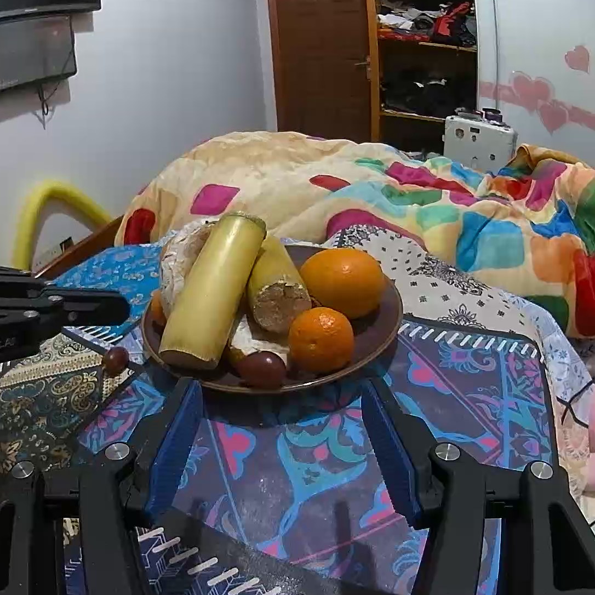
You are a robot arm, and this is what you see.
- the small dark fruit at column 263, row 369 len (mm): 27
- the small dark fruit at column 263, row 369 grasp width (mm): 19
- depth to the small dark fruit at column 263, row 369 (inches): 6.8
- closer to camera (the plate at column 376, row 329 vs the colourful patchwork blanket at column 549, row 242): plate
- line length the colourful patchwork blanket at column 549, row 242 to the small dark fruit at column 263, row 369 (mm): 517
